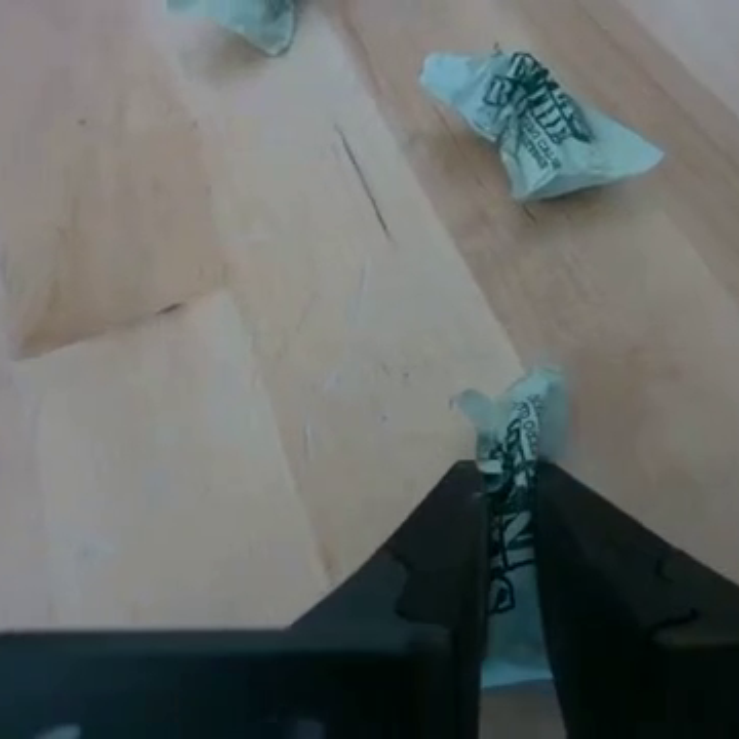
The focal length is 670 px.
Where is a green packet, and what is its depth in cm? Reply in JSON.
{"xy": [571, 150], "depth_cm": 14.1}
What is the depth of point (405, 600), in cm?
6.3
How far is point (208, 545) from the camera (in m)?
0.111
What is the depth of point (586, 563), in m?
0.075
